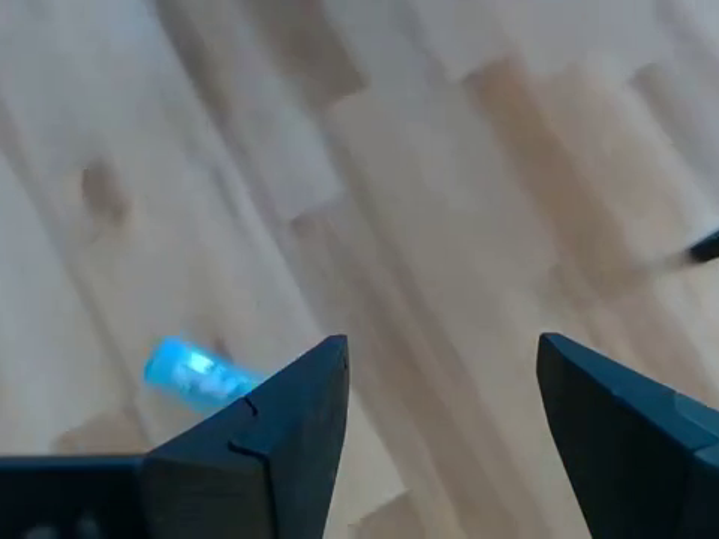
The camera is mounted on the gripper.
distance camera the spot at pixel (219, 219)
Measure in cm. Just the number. 25
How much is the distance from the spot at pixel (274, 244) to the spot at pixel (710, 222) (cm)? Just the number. 24
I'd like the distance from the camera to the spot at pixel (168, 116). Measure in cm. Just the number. 27
